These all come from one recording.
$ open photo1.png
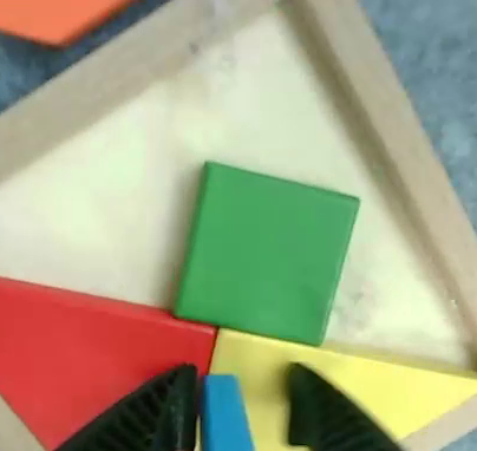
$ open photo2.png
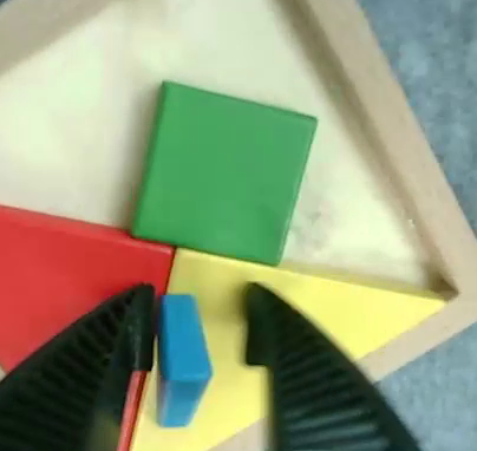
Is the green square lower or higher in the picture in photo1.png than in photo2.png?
lower

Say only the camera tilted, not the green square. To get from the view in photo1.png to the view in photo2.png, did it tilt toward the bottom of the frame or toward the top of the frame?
toward the bottom of the frame

